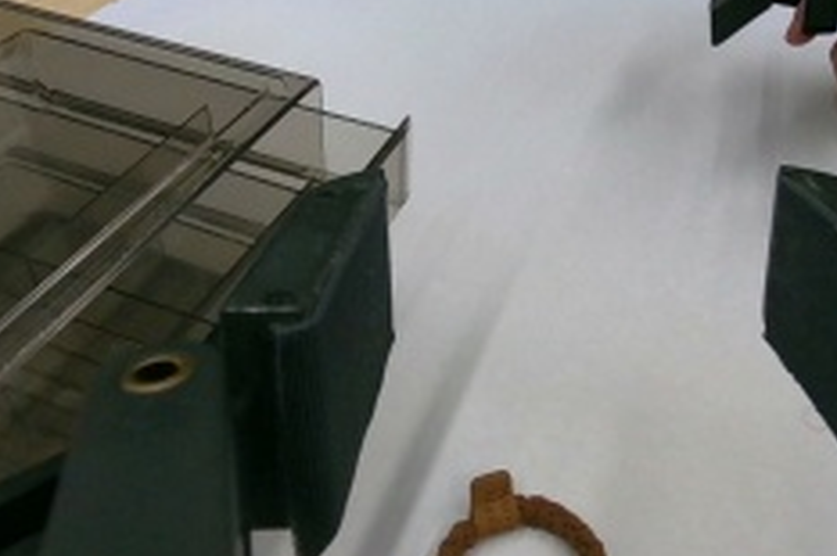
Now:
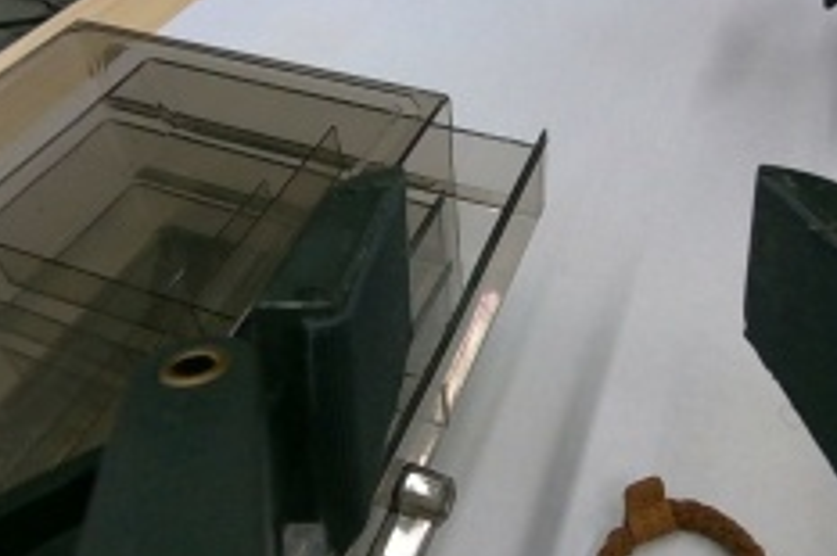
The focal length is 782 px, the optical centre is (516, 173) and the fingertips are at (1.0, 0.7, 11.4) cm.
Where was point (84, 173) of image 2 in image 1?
out of view
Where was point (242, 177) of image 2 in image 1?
[105, 155]
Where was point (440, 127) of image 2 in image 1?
[306, 109]
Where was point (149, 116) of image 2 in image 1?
[24, 91]
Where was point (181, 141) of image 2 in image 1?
[50, 117]
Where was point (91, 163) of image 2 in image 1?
out of view
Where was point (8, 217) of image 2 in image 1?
out of view
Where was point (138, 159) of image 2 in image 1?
[11, 137]
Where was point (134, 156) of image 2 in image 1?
[6, 132]
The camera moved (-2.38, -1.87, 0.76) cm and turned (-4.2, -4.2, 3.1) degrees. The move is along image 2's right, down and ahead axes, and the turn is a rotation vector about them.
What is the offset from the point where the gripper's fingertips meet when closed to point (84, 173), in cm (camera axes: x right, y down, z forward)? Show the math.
In image 1: out of view, so can't triangulate
Depth by eye ≈ 25.1 cm
Right of the camera = (x - centre x) · depth / focal length = (84 - 516) · 25.1 / 782 = -13.9 cm
Down from the camera = (y - centre y) · depth / focal length = (173 - 173) · 25.1 / 782 = 0.0 cm
From the fingertips = (right, down, depth) - fingertips = (-13.9, 0.0, 25.1) - (1.0, 0.7, 11.4) = (-14.9, -0.7, 13.7) cm
Would the fingertips close on that exact spot? no
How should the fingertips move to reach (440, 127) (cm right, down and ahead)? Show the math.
In image 1: (306, 109)
Lens distortion: small
Without the rotation = (306, 109) rotated by (4.2, 4.2, -3.1) degrees = (360, 62)
Disparity in x = 360 - 440 = -80 px
Pixels from centre = 360 - 516 = -156 px
Depth = (focal length · move right - pixels from centre · move ahead) / disparity = (782 · (-2.38) - (-156) · 0.76) / (-80) = (-1861.16 - (-118.56)) / (-80) = -1742.6 / (-80) = 21.8 cm
Right of the camera = (x - centre x) · depth / focal length = (440 - 516) · 21.8 / 782 = -2.1 cm
Down from the camera = (y - centre y) · depth / focal length = (127 - 173) · 21.8 / 782 = -1.3 cm
From the fingertips = (right, down, depth) - fingertips = (-2.1, -1.3, 21.8) - (1.0, 0.7, 11.4) = (-3.1, -2.0, 10.4) cm
Would the fingertips close on that exact spot? no
